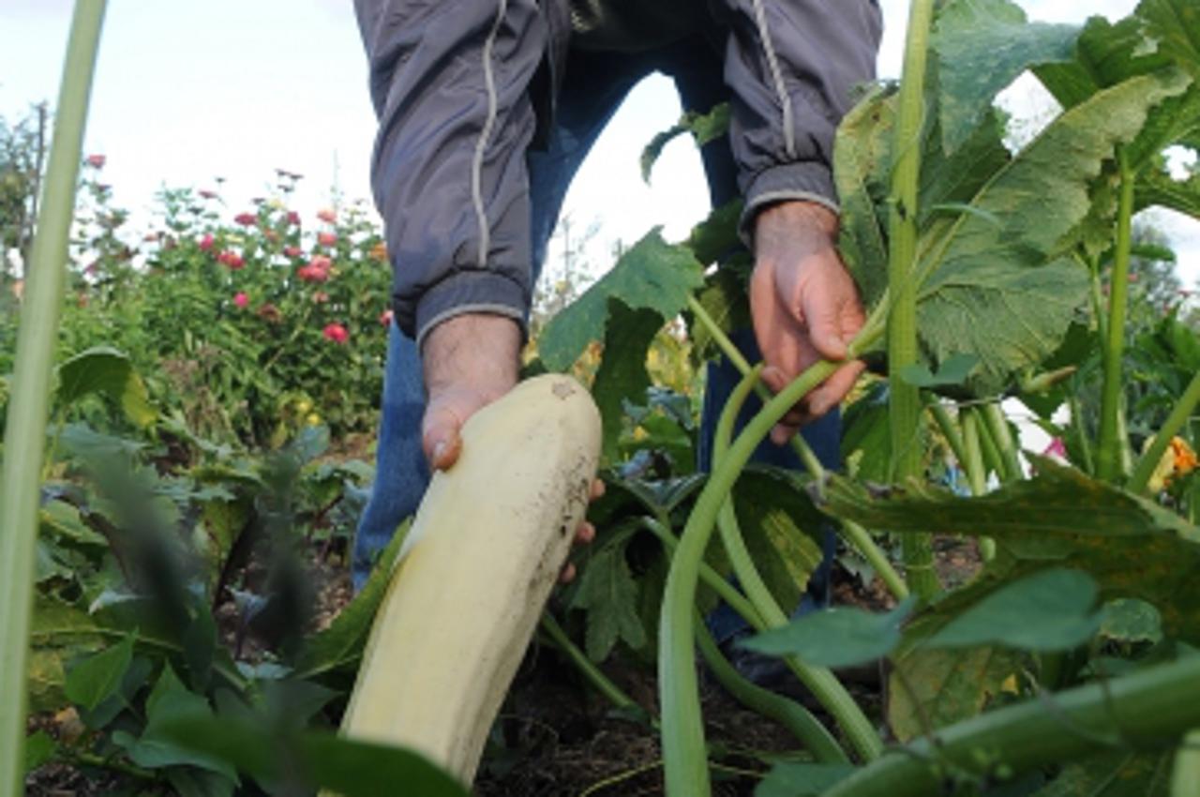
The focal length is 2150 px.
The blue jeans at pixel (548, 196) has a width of 0.4 m.
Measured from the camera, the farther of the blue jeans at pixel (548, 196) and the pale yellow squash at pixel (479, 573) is the blue jeans.
